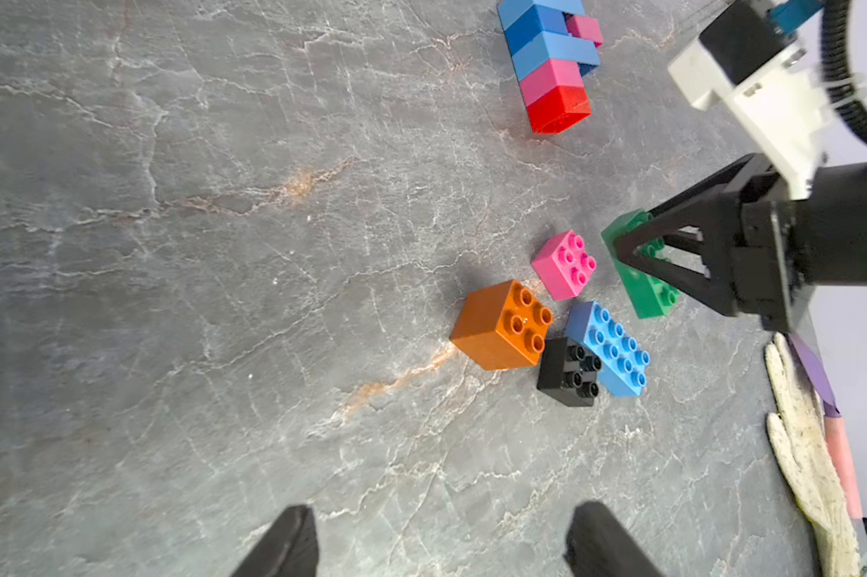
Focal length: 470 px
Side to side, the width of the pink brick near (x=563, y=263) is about 36 mm.
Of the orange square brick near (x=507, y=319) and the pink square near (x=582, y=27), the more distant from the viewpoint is the pink square.
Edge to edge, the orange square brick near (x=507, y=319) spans 47 mm.
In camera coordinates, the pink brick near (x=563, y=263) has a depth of 306 mm.
